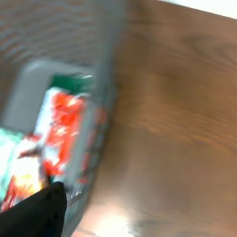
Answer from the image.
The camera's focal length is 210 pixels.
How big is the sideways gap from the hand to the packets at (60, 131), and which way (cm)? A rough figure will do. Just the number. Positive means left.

18

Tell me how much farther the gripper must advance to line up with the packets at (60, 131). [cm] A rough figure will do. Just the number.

31

